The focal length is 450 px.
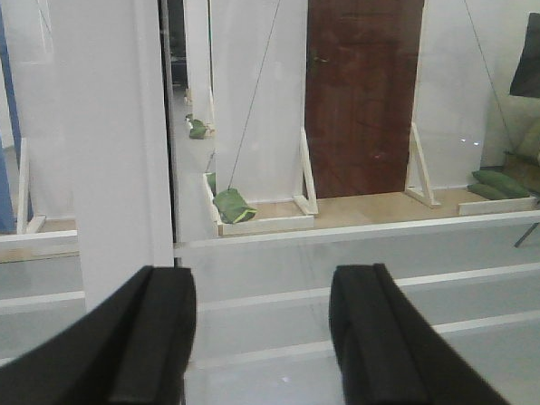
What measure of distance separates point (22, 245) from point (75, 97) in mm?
179

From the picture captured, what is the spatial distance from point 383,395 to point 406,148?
0.401 meters

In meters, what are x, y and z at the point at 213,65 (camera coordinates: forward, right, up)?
(0.379, -0.049, 0.118)

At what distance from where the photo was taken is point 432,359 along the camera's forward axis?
80 mm

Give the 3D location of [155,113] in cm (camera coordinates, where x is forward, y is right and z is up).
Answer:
(35.7, -9.3, 7.2)

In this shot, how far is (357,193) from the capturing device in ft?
1.488

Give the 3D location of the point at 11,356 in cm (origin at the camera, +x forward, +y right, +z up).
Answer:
(43.1, -24.5, -14.6)

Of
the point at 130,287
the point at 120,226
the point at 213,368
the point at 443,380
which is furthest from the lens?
the point at 213,368

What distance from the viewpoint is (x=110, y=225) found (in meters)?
0.380

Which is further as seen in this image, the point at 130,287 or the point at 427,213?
the point at 427,213

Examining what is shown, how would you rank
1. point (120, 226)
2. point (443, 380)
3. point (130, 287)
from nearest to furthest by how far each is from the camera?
point (443, 380) → point (130, 287) → point (120, 226)

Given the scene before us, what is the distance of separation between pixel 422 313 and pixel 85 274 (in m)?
0.353

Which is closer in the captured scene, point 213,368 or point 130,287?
point 130,287

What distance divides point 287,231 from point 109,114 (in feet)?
0.645

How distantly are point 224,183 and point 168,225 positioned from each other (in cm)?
6.4

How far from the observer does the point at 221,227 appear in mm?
425

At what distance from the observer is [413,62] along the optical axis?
42.9 cm

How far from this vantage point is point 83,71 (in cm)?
34.0

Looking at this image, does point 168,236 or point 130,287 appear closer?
point 130,287

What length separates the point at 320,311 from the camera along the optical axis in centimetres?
47.5

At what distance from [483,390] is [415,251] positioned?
0.419 meters

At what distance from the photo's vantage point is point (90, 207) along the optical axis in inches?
14.73

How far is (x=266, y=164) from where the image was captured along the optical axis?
16.40 inches
